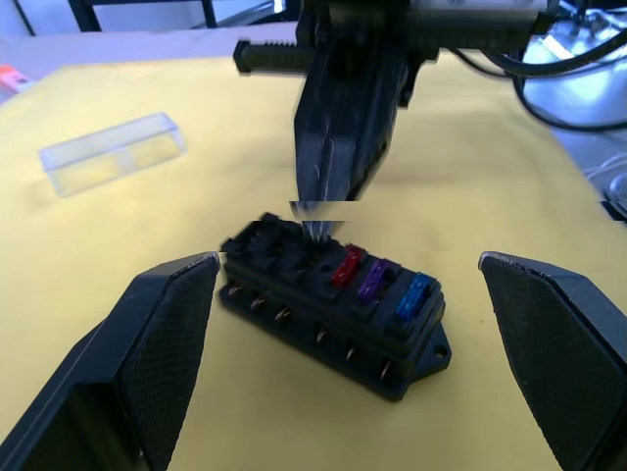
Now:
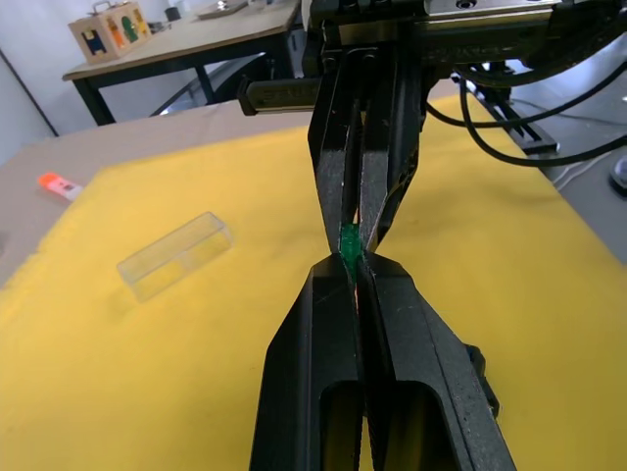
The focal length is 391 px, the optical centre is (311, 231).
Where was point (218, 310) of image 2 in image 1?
[148, 216]
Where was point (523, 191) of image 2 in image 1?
[524, 145]
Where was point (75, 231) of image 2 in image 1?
[14, 120]
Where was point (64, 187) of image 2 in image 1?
[17, 80]
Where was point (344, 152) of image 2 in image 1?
moved
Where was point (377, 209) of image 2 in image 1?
on the gripper
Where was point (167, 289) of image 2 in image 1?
[95, 188]
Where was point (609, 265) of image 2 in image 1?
[610, 229]
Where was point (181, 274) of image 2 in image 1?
[116, 174]
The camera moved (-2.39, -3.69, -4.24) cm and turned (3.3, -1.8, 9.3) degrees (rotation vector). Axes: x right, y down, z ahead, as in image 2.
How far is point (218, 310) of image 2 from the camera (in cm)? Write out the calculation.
Same point in image 1: (148, 216)
Lens distortion: small
Without the rotation = (148, 216) rotated by (-3.3, 1.8, -9.3) degrees = (164, 264)
Parallax in x = 164 - 218 = -54 px
Pixels from centre = 164 - 311 = -147 px
Depth = (focal length * move right - pixels from centre * move ahead) / parallax = (391 * (-2.39) - (-147) * (-4.24)) / (-54) = (-934.49 - 623.28) / (-54) = -1557.77 / (-54) = 28.8 cm
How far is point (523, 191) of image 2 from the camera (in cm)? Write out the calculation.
Same point in image 1: (524, 145)
Lens distortion: small
Without the rotation = (524, 145) rotated by (-3.3, 1.8, -9.3) degrees = (522, 133)
Parallax in y = 133 - 191 = -58 px
Pixels from centre = 133 - 231 = -98 px
Depth = (focal length * move down - pixels from centre * move ahead) / parallax = (391 * (-3.69) - (-98) * (-4.24)) / (-58) = (-1442.79 - 415.52) / (-58) = -1858.31 / (-58) = 32.0 cm
